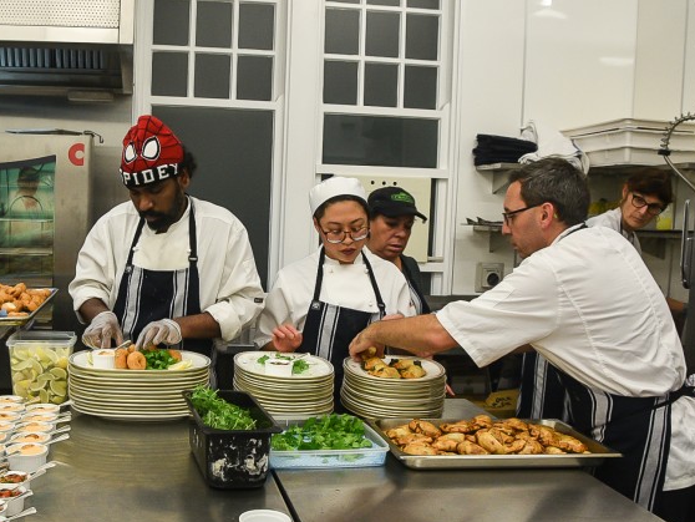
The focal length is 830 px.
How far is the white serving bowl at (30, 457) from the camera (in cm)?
196.7
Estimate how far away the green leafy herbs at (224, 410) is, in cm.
203.5
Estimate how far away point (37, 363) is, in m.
2.539
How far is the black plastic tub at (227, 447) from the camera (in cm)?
188.6
